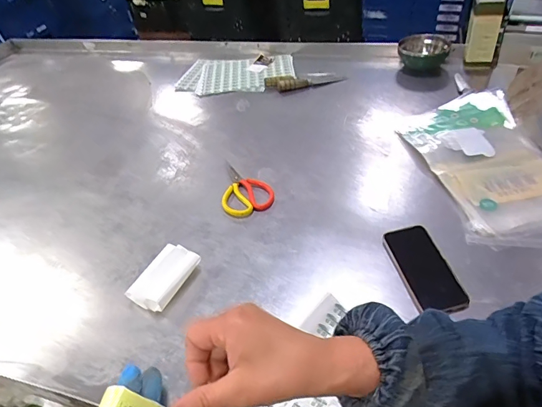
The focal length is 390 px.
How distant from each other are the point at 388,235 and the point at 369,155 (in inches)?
10.55

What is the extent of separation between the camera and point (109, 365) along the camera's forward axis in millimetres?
571

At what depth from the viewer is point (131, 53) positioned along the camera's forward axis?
1.62 metres

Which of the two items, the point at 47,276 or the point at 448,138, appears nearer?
the point at 47,276

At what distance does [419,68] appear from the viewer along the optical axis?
3.877 ft

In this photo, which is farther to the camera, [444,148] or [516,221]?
[444,148]

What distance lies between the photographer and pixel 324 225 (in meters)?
0.73

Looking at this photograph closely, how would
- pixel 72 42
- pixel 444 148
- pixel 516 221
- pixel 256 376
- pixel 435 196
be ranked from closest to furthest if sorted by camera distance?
pixel 256 376, pixel 516 221, pixel 435 196, pixel 444 148, pixel 72 42

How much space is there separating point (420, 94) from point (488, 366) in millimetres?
915

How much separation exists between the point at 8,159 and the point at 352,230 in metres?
0.94

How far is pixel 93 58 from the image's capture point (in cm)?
164.4

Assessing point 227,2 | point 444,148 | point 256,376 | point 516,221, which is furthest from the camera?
point 227,2

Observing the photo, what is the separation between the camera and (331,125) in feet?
3.26

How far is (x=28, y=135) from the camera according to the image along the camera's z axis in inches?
44.97

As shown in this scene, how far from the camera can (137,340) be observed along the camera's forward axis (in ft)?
1.96

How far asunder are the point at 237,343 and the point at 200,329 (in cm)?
3.5

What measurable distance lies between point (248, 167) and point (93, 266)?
1.227ft

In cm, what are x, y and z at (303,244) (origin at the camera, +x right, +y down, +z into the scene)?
(5.8, 7.2, 69.6)

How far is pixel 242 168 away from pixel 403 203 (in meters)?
0.36

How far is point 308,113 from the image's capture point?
104.6 centimetres

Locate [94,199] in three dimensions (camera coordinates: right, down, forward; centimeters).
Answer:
(-38.1, -0.9, 87.4)

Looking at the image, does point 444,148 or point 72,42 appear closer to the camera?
point 444,148

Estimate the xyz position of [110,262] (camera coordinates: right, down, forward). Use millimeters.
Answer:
(-289, 106, 725)
